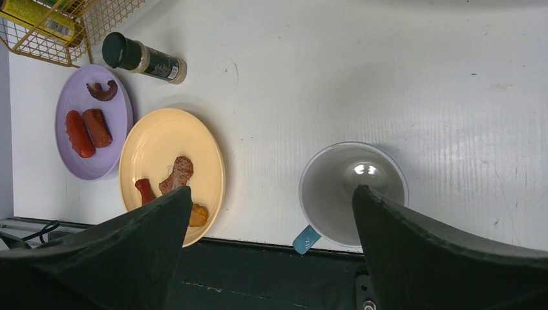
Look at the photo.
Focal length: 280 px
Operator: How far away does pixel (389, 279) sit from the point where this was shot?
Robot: It's roughly 10.3 cm from the lens.
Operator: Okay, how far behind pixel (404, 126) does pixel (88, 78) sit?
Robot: Depth difference is 19.6 cm.
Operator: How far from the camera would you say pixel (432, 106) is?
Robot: Around 28.0 cm.
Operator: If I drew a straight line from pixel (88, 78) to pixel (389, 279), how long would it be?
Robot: Roughly 56.6 cm.
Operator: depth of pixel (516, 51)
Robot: 25.2 cm, roughly.
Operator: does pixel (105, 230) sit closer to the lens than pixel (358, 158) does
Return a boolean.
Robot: True
